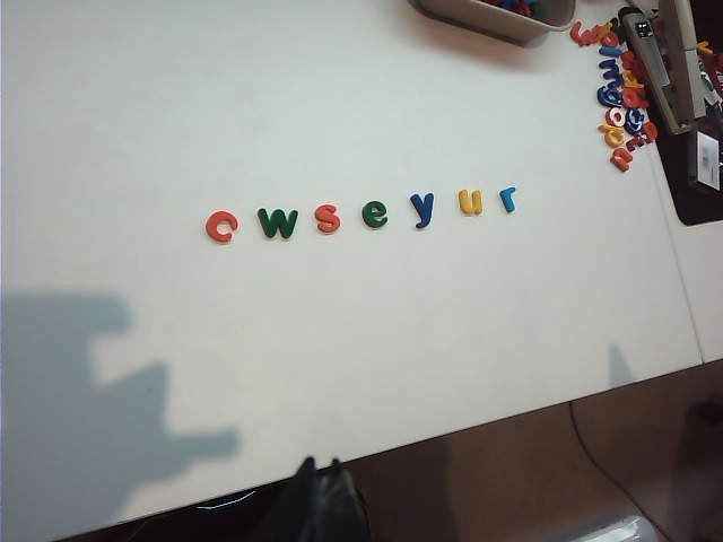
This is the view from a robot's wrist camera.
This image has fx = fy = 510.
Looking at the point at (x=162, y=471) and the point at (x=623, y=473), the one further back is the point at (x=623, y=473).
The distance from the camera to the point at (x=568, y=190) comes out to 556 mm.
The point at (x=568, y=333) is at a depth of 516 mm.
Depth-wise, of the point at (x=253, y=97) and the point at (x=542, y=45), the nearer is the point at (x=253, y=97).
The point at (x=372, y=297) lies at roughly 445 mm from the camera.
